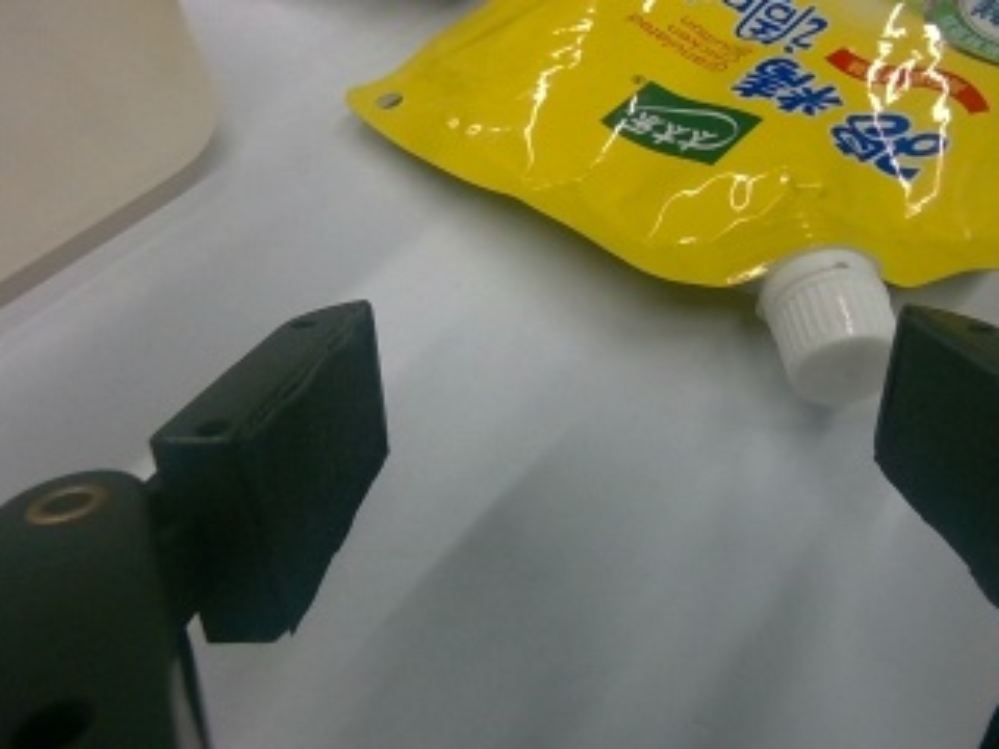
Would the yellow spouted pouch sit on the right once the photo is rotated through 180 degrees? No.
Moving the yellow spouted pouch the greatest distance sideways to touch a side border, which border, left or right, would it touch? Left.
